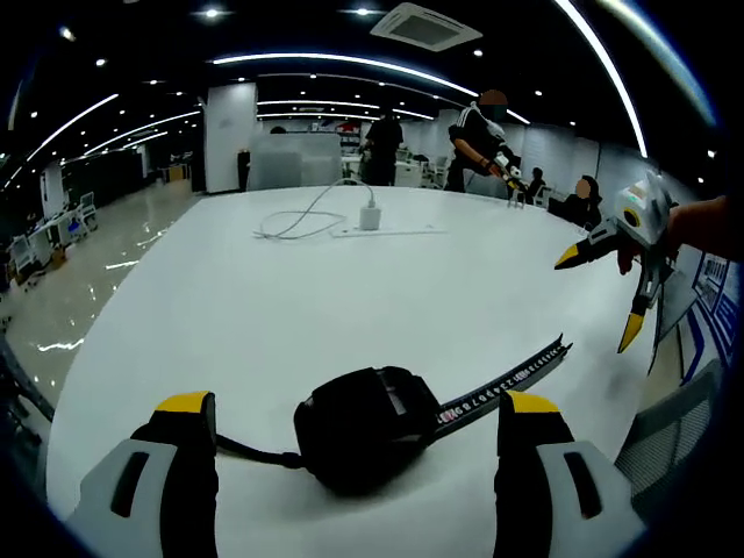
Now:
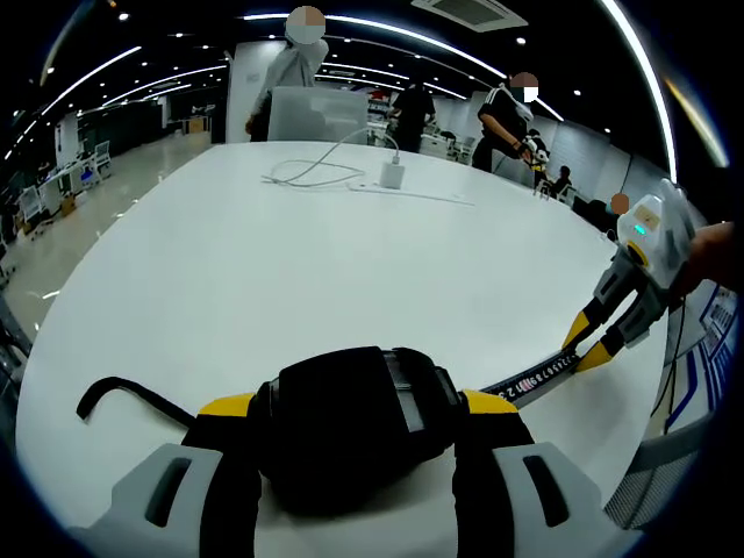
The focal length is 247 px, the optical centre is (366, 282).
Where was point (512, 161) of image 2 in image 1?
[483, 178]
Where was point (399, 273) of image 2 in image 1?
[386, 310]
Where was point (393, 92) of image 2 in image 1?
[363, 122]
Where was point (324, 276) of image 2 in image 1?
[324, 320]
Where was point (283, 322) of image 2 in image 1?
[297, 362]
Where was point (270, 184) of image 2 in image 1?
[261, 239]
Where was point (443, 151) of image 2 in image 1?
[417, 176]
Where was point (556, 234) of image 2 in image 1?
[531, 242]
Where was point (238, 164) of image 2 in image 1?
[227, 218]
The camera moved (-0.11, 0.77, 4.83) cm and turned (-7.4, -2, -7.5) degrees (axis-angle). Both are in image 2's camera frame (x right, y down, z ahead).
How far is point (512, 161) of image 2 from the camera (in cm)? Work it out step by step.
Same point in image 1: (483, 178)
Lens distortion: too large to triangulate
Depth ≈ 117.0 cm
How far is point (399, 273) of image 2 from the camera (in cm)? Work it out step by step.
Same point in image 1: (386, 310)
Lens distortion: small
With the camera's turn undone = (386, 310) rotated by (7.4, 2, 7.5) degrees = (393, 281)
Disparity in y = 281 − 273 = 8 px, too small to triangulate
Depth ≈ 25.9 cm
